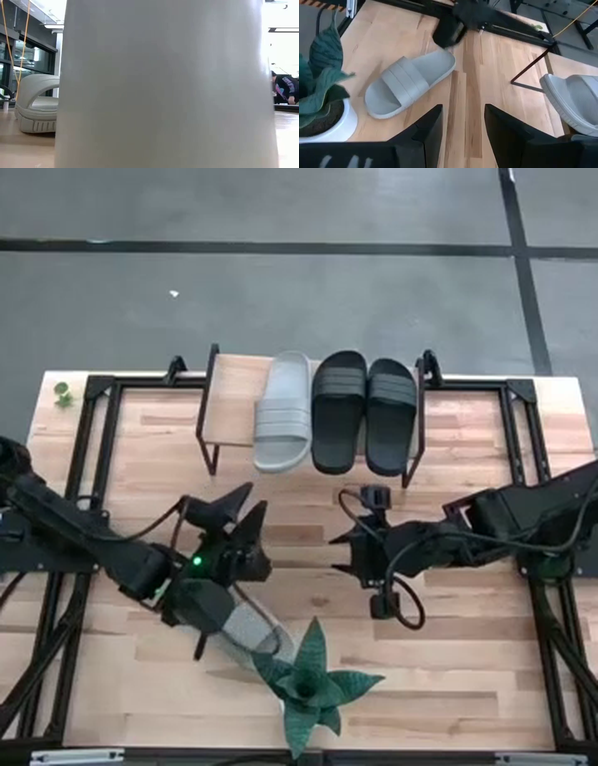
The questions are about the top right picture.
> Determine the left-right offset of the loose grey-beige slide near (407,81) from the fingertips. Give it in cm. Number only. Use signs: + is left.
+10.7
> Determine the axial distance between the fingertips and the potted plant near (321,89). Give it in cm. Number only.
4.1
> What is the forward (approach-axis) distance from the jaw tips to the loose grey-beige slide near (407,81), in cm? Number only.
21.5
> Q: lateral offset of the potted plant near (321,89) from the end effector's fingertips. Give it in cm. Number only. Positive means left.
+13.9
